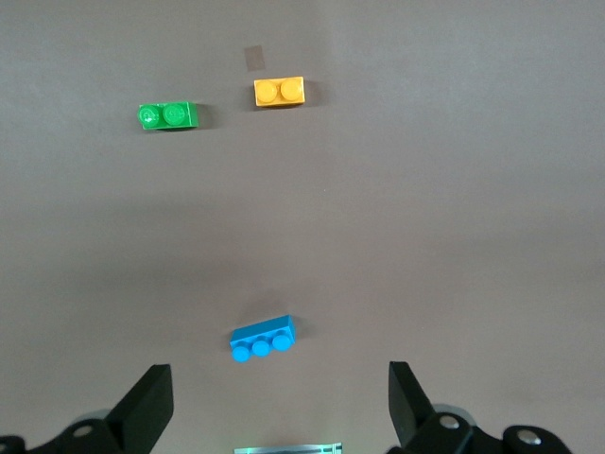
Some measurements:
Query: Looking from the bottom of the picture upward, is the green two-stud brick located at (168, 115) seen later than the block located at (261, 338)?
[A] yes
[B] no
Result: [A]
Query: Turn the picture upside down. Is the green two-stud brick located at (168, 115) now to the right or left of the block located at (261, 338)?
[A] right
[B] left
Result: [A]
Query: With the camera's rightward direction counted as positive, is the sideways correction the gripper needs to line up with the block located at (261, 338) positive or negative?
[A] negative
[B] positive
Result: [A]
Query: If the gripper visits the green two-stud brick located at (168, 115) and then comes home, is the homeward part of the trip rightward as seen from the wrist camera?
[A] no
[B] yes
Result: [B]
